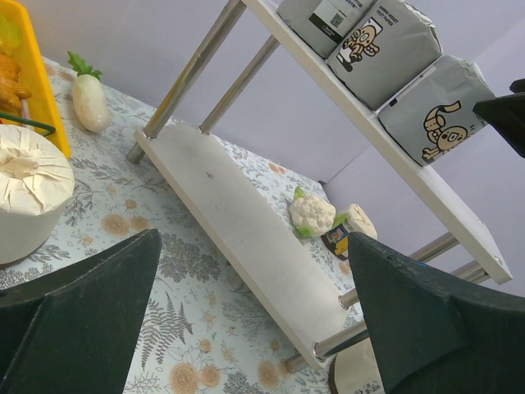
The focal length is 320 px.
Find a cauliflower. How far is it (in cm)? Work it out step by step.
Location: (312, 213)
Endpoints: (290, 206), (331, 226)
Size in pixels = √((331 - 290)² + (226 - 206)²) = 46 px
Physical size ≈ 11.7 cm
Depth = focal length · physical size / size in pixels = 320 · 11.7 / 46 = 81.4 cm
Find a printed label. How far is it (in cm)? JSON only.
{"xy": [329, 18], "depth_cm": 42.4}
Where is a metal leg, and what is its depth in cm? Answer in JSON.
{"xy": [228, 14], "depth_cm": 43.4}
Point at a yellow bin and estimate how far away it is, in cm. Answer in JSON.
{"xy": [34, 75], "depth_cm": 49.4}
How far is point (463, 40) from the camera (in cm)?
85.9
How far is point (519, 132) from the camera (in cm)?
31.1
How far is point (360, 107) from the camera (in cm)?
39.9
